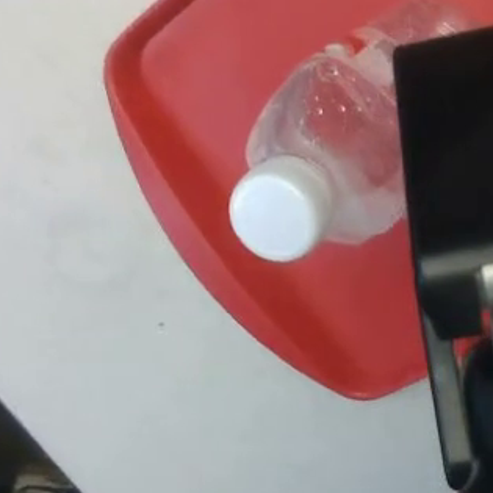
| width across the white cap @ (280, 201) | 1.3 in. |
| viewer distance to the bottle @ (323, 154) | 13.2 in. |
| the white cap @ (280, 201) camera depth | 12.0 in. |
